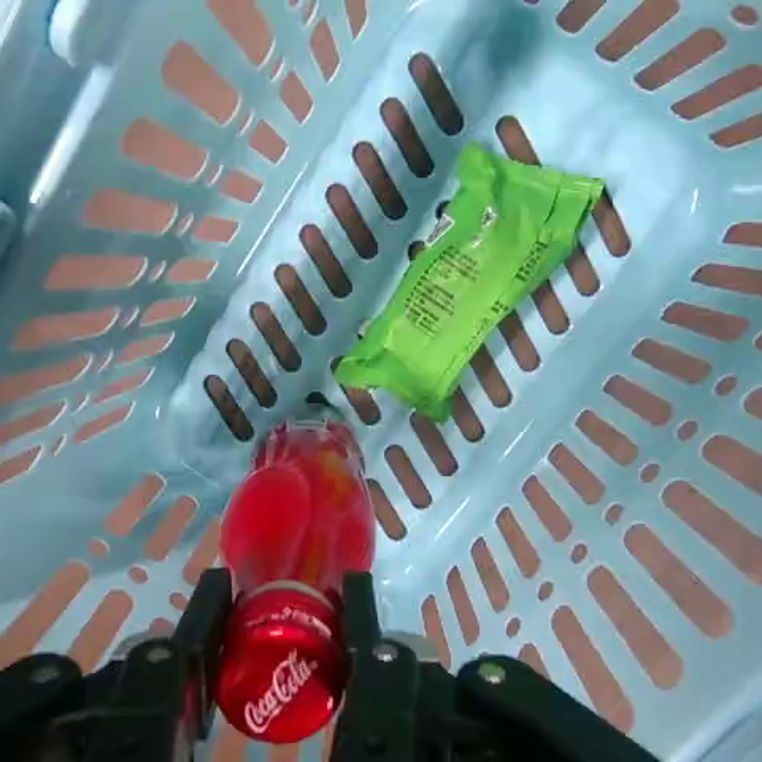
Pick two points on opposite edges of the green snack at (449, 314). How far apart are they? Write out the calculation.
True span ≈ 11.4 cm
Opposite edges: (400, 398), (539, 165)
Apparent span = √((539 - 400)² + (398 - 165)²) = 271 px
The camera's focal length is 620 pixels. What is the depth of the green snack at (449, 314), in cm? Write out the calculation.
Depth = focal length · true span / apparent span = 620 · 11.4 / 271 = 26.1 cm
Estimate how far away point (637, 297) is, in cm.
27.9
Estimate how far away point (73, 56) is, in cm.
11.8
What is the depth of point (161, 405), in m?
0.304
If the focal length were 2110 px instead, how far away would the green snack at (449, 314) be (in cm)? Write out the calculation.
Depth = focal length · true span / apparent span = 2110 · 11.4 / 271 = 88.8 cm
